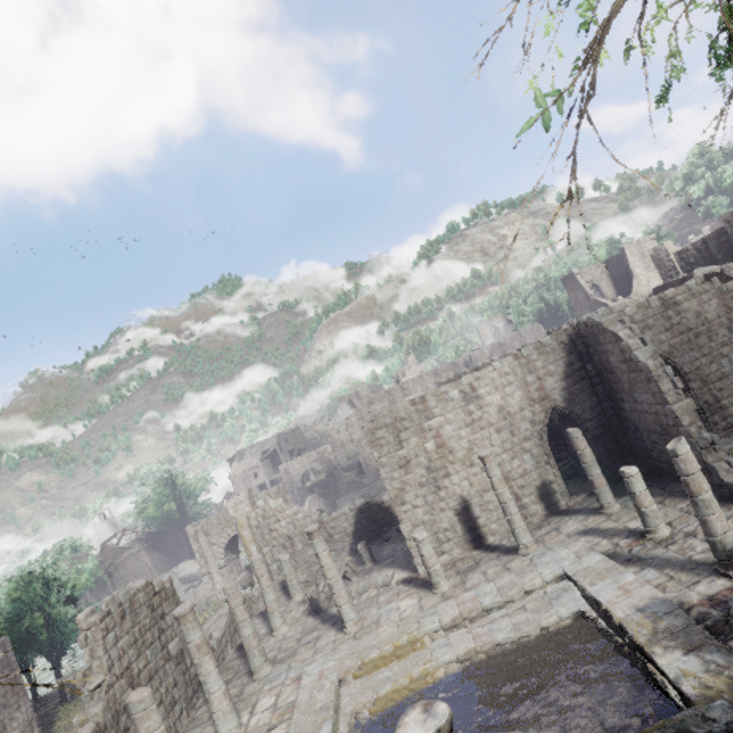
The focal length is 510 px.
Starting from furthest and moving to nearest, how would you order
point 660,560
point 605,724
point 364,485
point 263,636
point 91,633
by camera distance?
point 364,485 → point 263,636 → point 91,633 → point 660,560 → point 605,724

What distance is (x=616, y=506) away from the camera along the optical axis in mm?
18515

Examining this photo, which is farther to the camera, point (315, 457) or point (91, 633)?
point (315, 457)

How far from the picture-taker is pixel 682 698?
9.40 metres

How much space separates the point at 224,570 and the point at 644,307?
35259mm

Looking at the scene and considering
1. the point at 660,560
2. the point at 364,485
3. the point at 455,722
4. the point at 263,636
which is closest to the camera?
the point at 455,722

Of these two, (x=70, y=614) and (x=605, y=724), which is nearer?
(x=605, y=724)

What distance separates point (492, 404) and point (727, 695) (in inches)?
558

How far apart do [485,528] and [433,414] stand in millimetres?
5306

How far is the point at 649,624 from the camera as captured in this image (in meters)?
11.0

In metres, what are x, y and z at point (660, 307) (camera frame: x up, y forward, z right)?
(2.65, 21.87, 13.35)

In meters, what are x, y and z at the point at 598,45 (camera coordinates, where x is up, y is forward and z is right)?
(0.96, 1.42, 0.70)

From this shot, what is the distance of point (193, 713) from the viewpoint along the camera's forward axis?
60.7ft

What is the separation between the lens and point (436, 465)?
21.9 m

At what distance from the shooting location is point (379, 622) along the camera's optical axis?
1865 centimetres

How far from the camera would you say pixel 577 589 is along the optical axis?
14737mm

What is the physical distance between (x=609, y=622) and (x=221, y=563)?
3457cm

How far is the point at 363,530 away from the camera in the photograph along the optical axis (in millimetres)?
31411

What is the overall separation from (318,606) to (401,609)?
5688mm

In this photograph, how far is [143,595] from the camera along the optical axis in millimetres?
18684

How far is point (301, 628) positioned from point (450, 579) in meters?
6.87

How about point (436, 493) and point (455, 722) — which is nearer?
point (455, 722)

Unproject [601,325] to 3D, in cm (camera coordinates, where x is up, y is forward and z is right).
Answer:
(159, 1885, 911)
